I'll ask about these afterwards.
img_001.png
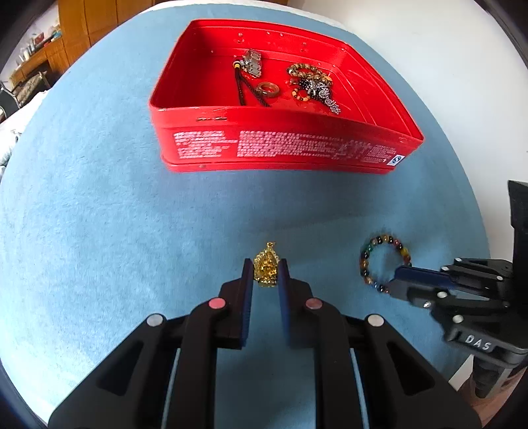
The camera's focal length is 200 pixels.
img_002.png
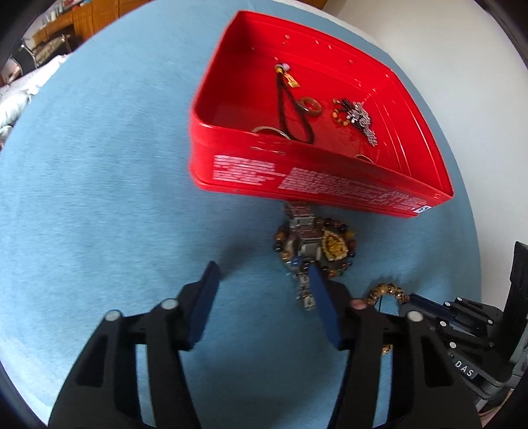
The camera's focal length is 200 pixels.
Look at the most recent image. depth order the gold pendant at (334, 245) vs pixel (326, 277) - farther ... The gold pendant at (334, 245)
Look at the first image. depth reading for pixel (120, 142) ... 5.9 inches
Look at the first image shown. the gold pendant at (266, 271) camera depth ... 4.9 inches
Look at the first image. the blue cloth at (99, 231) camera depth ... 4.7 inches
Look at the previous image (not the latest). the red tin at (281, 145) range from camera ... 5.6 inches
